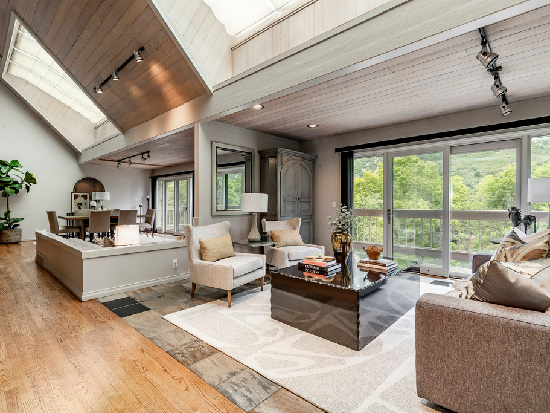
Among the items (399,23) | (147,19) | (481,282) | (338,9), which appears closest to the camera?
(481,282)

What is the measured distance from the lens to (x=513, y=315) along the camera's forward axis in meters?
1.31

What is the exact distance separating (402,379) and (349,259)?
158 centimetres

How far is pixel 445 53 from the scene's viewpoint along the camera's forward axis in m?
2.48

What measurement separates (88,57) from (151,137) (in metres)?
1.45

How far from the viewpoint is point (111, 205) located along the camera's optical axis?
9.88 m

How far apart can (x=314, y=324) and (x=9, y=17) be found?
6546 millimetres

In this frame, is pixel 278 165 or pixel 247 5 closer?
pixel 247 5

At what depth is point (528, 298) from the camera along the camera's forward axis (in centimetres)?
136

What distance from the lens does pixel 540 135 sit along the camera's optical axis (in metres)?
3.68

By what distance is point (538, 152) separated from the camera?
3.71m

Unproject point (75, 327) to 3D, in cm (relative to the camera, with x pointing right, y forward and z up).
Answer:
(-178, 261, -107)

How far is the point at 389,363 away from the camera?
2.01 meters

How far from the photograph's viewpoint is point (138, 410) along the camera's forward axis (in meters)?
1.57

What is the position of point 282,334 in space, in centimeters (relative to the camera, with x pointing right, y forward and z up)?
(6, 245, -107)

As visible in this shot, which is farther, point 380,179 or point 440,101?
point 380,179

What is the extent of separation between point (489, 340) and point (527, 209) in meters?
3.34

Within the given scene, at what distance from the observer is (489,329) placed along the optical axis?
1330 mm

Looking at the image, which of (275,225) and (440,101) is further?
(275,225)

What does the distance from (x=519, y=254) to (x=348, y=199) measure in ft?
10.5

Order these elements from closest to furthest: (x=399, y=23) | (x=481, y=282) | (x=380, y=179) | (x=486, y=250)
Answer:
(x=481, y=282), (x=399, y=23), (x=486, y=250), (x=380, y=179)

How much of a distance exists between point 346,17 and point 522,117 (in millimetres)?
2623

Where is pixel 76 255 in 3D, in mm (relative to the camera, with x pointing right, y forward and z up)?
(-2281, 3377, -563)
